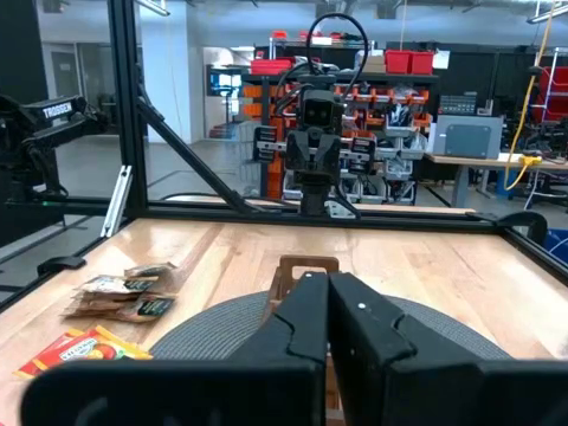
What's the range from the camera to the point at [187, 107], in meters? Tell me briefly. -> Along the camera's viewing axis, the point at [187, 107] is 4.472 meters out.
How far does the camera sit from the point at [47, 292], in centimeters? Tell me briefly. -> The estimated depth of the point at [47, 292] from the camera is 48.6 centimeters.
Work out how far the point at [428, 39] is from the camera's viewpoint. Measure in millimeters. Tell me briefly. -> The distance from the camera to the point at [428, 39] is 4262 millimeters.
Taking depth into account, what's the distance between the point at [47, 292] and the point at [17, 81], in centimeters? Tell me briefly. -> The point at [47, 292] and the point at [17, 81] sit about 248.4 centimeters from each other.
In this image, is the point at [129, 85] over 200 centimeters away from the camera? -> No.
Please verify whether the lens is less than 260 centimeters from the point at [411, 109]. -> Yes.
